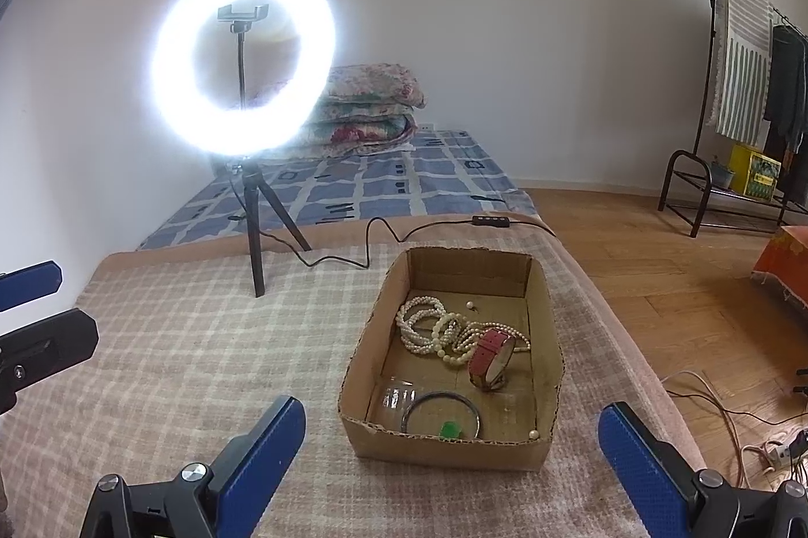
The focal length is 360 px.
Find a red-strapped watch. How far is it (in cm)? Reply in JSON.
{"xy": [495, 346], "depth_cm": 31.0}
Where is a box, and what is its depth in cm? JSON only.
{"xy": [505, 286], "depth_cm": 45.4}
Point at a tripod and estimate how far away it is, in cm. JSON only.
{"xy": [252, 177], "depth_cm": 43.7}
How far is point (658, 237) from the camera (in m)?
1.410
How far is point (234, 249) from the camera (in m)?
0.570
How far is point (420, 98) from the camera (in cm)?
106.3
